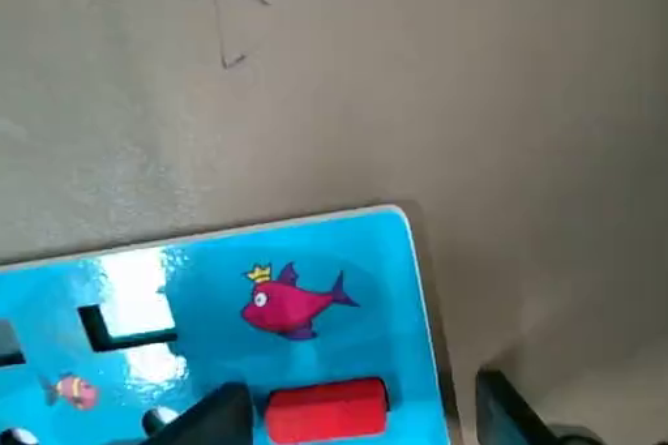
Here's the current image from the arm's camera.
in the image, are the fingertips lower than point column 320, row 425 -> no
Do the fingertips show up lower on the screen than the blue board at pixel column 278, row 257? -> yes
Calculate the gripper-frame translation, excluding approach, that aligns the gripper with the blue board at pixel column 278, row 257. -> 22 millimetres left / 41 millimetres up
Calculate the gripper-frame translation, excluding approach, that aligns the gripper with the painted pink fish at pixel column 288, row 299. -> 20 millimetres left / 29 millimetres up
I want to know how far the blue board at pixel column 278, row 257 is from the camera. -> 134 millimetres
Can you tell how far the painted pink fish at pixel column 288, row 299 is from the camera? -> 137 millimetres
